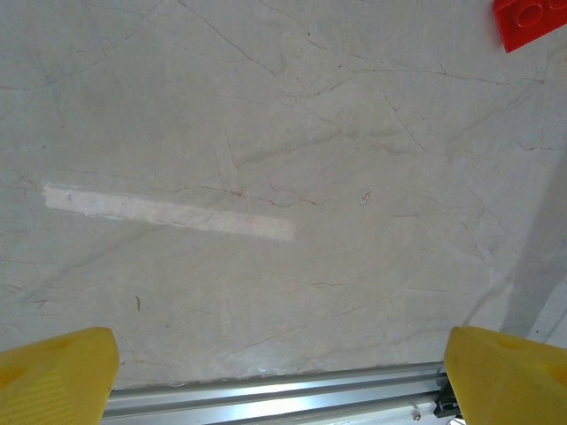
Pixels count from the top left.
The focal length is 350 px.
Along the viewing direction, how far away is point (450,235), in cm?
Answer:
29.1 cm.
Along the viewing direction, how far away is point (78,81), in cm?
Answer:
14.6 cm.
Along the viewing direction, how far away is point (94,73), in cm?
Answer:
14.7 cm.
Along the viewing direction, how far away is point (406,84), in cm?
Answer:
20.9 cm.
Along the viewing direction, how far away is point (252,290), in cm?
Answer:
23.5 cm.
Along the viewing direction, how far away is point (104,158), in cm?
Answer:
16.4 cm.
